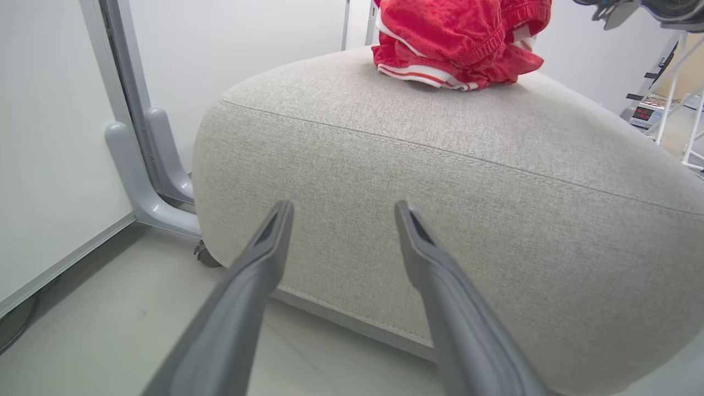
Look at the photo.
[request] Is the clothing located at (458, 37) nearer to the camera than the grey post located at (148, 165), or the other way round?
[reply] clothing
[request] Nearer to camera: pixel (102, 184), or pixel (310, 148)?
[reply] pixel (310, 148)
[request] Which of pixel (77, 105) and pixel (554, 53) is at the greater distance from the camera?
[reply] pixel (554, 53)
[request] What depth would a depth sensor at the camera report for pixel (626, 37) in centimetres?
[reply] 98.7
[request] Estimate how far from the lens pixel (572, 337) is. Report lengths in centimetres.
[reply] 23.3
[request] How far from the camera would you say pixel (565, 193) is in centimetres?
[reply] 20.5
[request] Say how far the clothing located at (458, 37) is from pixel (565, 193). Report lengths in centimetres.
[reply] 16.2
